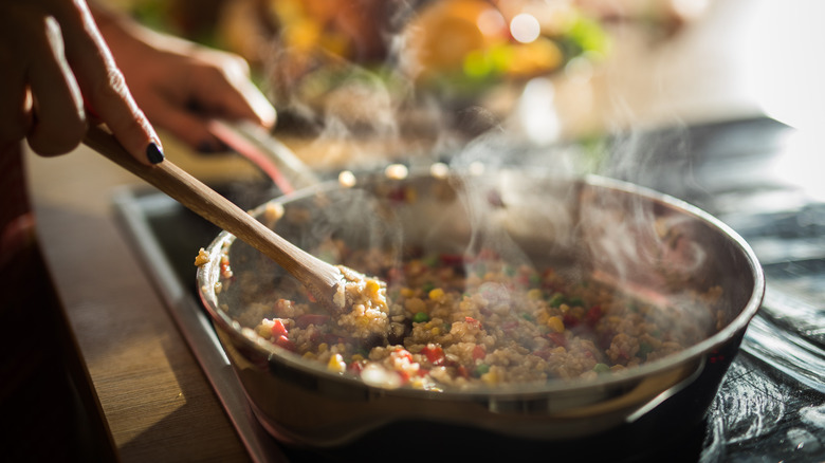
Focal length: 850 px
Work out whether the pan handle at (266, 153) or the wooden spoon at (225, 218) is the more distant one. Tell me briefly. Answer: The pan handle, it's more distant.
